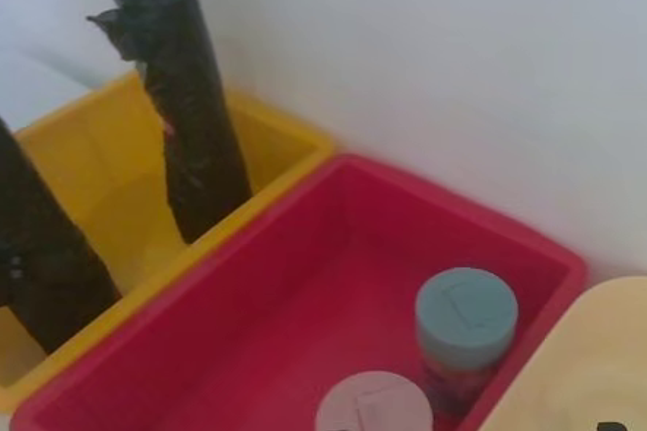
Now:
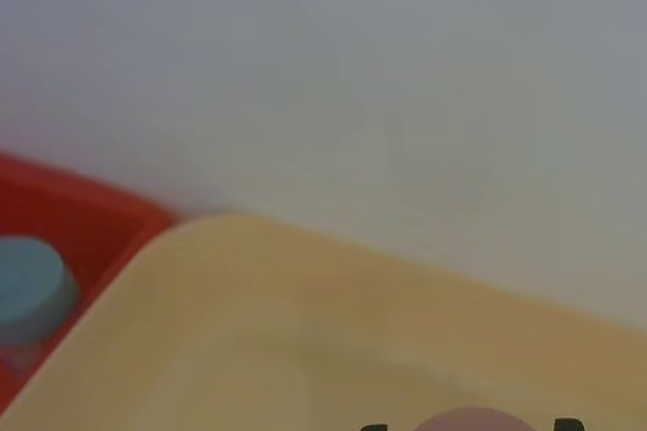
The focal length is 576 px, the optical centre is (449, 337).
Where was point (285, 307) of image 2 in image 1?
out of view
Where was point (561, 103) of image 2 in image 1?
out of view
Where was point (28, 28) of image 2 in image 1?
[535, 86]
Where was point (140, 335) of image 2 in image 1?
[548, 377]
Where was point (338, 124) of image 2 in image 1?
out of view
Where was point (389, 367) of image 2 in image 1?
out of view
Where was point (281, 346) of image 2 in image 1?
out of view
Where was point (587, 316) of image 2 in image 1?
out of view
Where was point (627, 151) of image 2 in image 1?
out of view
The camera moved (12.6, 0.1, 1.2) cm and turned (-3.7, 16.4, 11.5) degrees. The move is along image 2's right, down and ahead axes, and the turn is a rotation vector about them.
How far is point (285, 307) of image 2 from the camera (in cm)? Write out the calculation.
Same point in image 1: out of view, so can't triangulate
Depth by eye ≈ 35.4 cm
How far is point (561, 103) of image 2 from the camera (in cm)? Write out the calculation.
Same point in image 1: out of view, so can't triangulate
Depth by eye ≈ 22.4 cm
